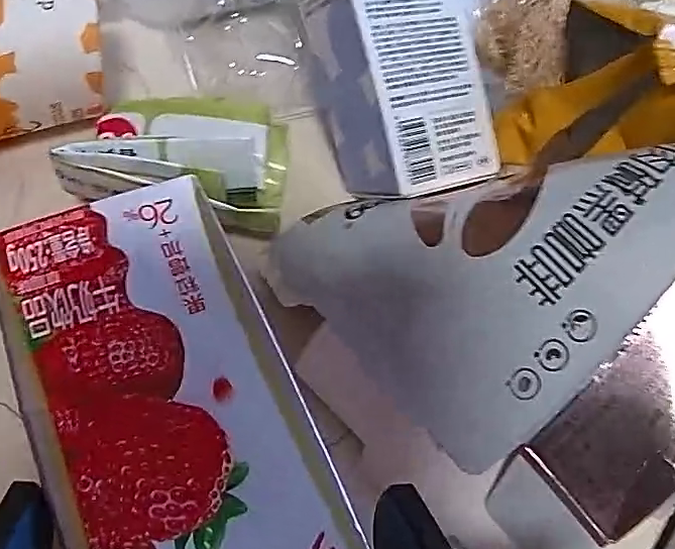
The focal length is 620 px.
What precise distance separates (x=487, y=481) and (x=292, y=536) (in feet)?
0.232

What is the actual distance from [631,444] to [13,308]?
13.3 centimetres

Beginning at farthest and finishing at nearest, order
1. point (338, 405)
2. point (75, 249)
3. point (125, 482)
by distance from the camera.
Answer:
point (338, 405), point (75, 249), point (125, 482)

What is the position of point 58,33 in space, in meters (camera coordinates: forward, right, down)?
(0.160, -0.077, -0.072)

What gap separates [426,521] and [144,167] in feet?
0.391

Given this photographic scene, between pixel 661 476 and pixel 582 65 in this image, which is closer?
pixel 661 476

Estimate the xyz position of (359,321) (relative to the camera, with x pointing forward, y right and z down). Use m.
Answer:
(0.152, 0.005, 0.011)

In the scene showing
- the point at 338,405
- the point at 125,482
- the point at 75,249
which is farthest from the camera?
the point at 338,405

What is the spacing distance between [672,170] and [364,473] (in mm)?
104

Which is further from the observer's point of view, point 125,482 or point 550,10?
point 550,10

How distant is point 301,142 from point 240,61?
4.2 cm

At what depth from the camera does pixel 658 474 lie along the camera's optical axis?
0.392 feet

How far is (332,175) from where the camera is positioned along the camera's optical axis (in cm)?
19.9

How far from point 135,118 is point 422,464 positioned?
126 millimetres

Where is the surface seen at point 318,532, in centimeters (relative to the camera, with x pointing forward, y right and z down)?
(10.0, -0.2, 4.3)

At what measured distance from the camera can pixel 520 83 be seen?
178 mm

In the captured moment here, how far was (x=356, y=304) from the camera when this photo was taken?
153 millimetres

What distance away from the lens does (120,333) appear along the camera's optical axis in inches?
4.55

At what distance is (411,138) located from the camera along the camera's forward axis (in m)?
0.163

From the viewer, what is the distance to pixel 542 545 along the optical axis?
13.0 cm

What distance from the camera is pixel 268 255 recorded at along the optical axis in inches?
6.89

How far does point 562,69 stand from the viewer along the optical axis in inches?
6.70
